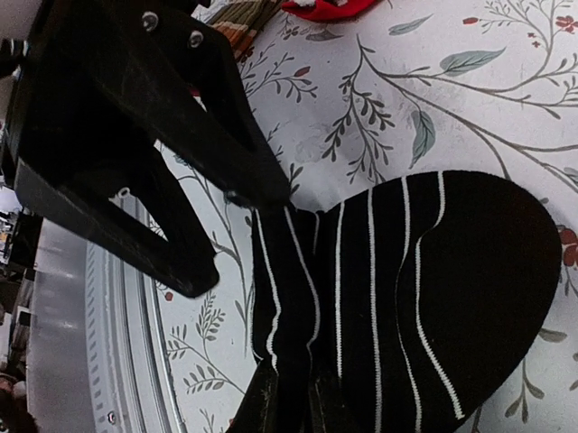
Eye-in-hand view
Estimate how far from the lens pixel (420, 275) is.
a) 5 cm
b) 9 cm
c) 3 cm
b)
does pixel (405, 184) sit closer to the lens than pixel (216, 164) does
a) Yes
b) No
b)
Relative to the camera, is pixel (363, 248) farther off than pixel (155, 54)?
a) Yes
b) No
a)
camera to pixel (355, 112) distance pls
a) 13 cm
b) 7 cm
a)
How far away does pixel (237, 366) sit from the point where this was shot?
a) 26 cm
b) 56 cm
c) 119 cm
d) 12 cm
d)
